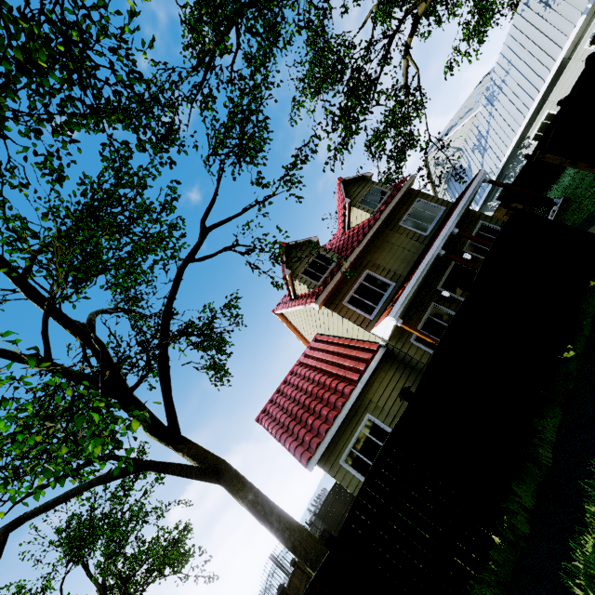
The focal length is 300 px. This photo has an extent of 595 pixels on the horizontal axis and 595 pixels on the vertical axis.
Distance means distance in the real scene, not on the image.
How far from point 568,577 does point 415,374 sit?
27.6ft

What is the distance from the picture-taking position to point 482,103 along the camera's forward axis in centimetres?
2145

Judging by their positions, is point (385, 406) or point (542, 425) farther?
point (385, 406)

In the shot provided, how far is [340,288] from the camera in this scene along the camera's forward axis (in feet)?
41.9

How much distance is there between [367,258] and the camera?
43.8 ft

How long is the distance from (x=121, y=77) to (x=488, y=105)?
23.9 m

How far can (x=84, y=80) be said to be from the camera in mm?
7363

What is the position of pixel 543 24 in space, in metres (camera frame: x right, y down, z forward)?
(13.05, -14.48, 15.79)

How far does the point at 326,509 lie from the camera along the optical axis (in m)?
22.1

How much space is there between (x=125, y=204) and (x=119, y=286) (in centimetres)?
489

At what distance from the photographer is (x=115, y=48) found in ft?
21.6

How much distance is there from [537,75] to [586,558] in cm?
2280

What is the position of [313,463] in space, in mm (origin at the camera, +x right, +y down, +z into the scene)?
(553, 5639, 10109)

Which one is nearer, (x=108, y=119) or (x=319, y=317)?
(x=108, y=119)

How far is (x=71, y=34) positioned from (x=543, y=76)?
71.5ft

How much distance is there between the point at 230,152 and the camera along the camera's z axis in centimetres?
1023

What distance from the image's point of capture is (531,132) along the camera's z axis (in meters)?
18.7

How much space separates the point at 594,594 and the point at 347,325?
9.77 metres

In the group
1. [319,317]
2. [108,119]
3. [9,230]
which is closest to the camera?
[9,230]

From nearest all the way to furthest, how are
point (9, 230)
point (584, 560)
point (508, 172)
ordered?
point (584, 560), point (9, 230), point (508, 172)

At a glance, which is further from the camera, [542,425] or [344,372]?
[344,372]

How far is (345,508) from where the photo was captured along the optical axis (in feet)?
72.2

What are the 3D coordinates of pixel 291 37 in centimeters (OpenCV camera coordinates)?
(-18, -757, 866)
